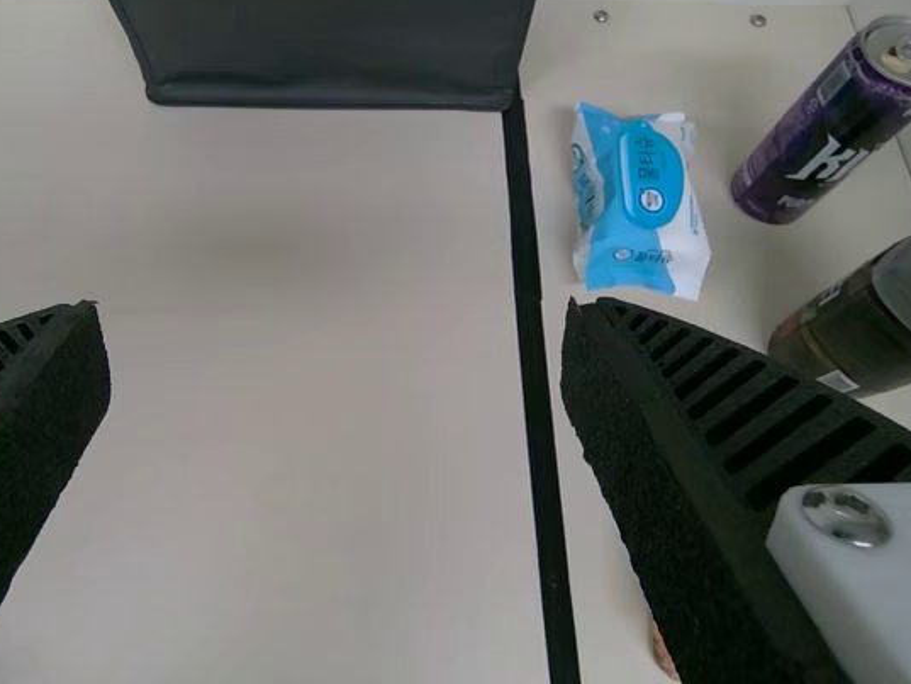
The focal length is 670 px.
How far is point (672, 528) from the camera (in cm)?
7.5
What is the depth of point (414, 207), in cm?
50.4
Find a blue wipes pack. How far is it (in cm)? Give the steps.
Pixel: (640, 221)
Endpoints: (639, 118), (642, 286)
Size in the image = sqrt((642 - 639)^2 + (286 - 118)^2) = 168 px
Actual size ≈ 11.9 cm
Distance = focal length * actual size / size in the image = 670 * 11.9 / 168 = 47.5 cm
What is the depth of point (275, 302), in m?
0.470
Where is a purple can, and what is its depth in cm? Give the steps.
Pixel: (866, 97)
Endpoints: (808, 91), (869, 152)
Size in the image = sqrt((869 - 808)^2 + (152 - 91)^2) = 86 px
Actual size ≈ 5.3 cm
Distance = focal length * actual size / size in the image = 670 * 5.3 / 86 = 41.3 cm
